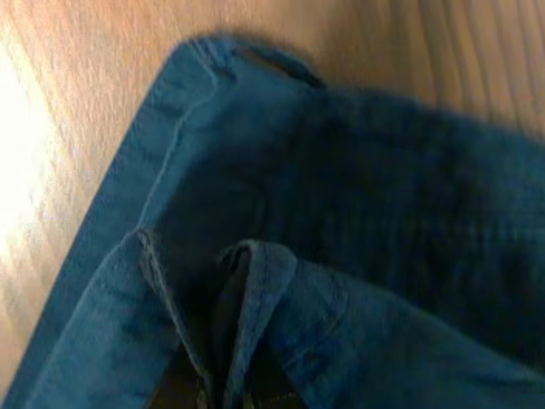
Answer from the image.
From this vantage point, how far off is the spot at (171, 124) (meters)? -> approx. 0.180 meters
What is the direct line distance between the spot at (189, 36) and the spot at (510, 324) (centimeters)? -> approx. 19.0 centimeters
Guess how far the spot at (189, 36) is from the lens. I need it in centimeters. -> approx. 17.6 centimeters
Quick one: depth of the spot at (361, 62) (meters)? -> approx. 0.198 meters
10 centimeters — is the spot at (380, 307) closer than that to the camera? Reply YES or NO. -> NO
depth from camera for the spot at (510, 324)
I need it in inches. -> approx. 9.5 inches
